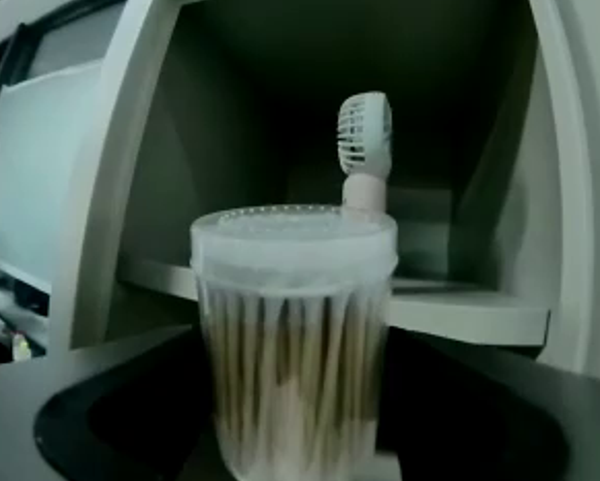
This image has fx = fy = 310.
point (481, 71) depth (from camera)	0.27 m
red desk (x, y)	not visible
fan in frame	yes
